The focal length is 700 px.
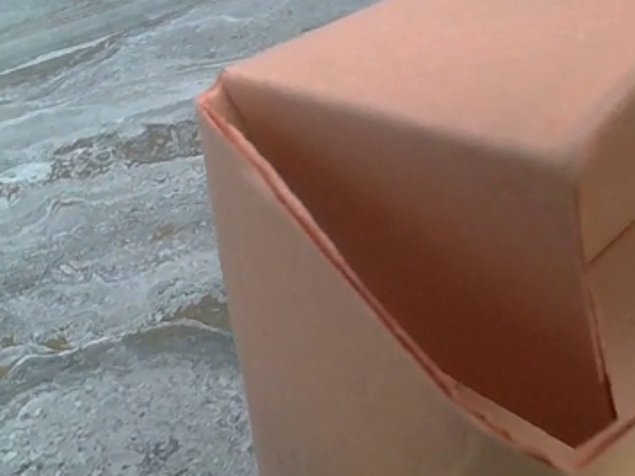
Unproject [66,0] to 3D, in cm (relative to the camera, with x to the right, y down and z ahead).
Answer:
(-12.7, -12.1, 37.4)

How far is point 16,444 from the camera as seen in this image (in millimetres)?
166

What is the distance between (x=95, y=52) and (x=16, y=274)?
0.482 feet

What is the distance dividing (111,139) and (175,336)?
10.8 centimetres

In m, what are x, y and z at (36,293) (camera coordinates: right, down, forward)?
(-0.079, 0.016, 0.205)

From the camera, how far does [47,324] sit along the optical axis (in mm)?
196

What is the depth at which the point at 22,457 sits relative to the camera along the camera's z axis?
6.41 inches

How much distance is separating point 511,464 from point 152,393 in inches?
5.37

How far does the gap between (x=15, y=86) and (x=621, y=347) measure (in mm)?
260

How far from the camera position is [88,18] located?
356mm

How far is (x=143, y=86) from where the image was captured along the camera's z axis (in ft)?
0.978

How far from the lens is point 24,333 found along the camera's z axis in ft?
0.636

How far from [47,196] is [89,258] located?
40 mm

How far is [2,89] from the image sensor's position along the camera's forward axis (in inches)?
11.94

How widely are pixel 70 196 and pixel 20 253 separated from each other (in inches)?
1.15

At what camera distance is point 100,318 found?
0.195m

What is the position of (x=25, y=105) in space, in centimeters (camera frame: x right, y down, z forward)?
(-11.5, -5.2, 29.1)

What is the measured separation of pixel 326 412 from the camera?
7.5 cm
